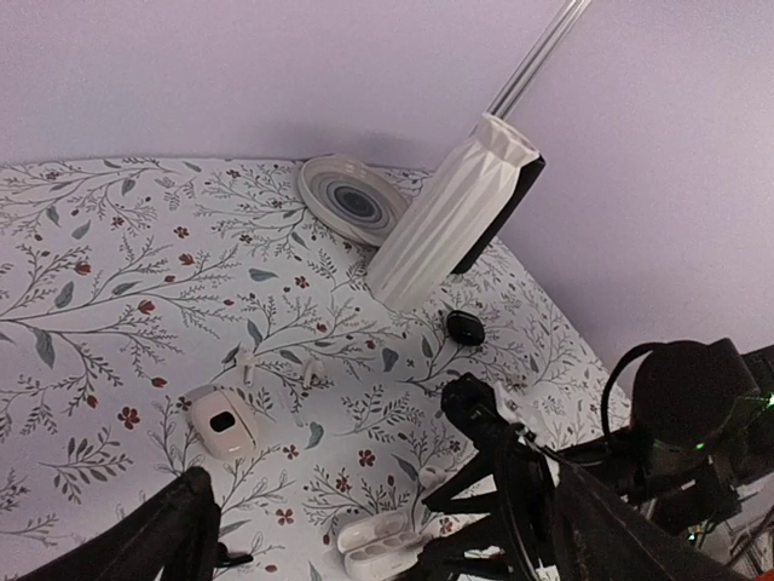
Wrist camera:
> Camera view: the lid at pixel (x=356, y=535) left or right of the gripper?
left
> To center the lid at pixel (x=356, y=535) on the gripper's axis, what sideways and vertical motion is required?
0.022m left / 0.208m down
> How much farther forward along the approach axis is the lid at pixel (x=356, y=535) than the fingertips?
0.107m
